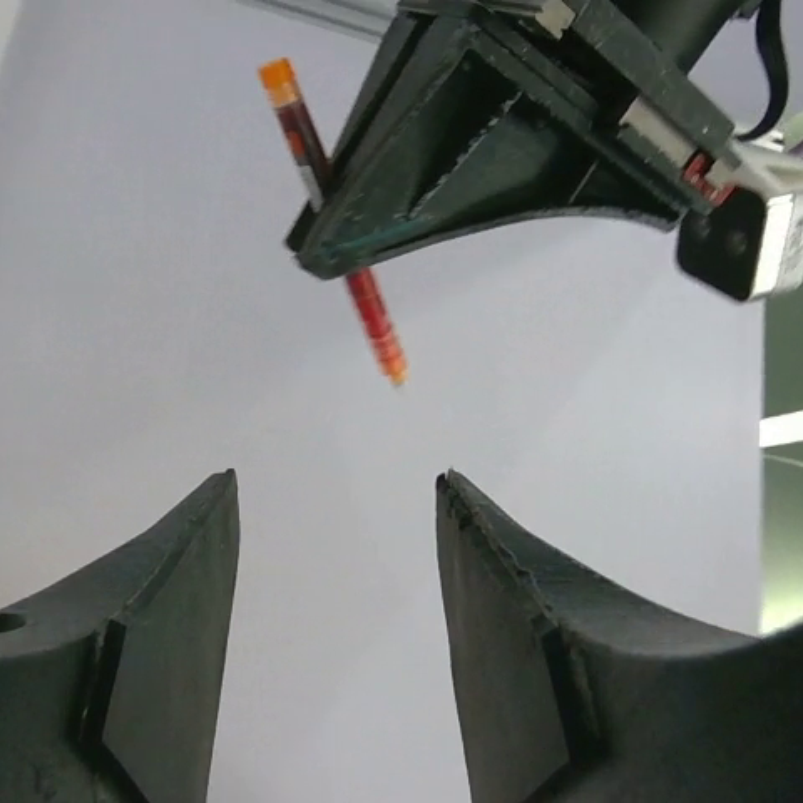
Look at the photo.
Along the gripper's axis, how far is the orange pen ahead of the jaws (cm)? Round it. Tell me briefly.
Answer:
The orange pen: 9 cm.
Is the orange pen on the gripper's right or left side? Tell me briefly.
Answer:
It's right for the orange pen.
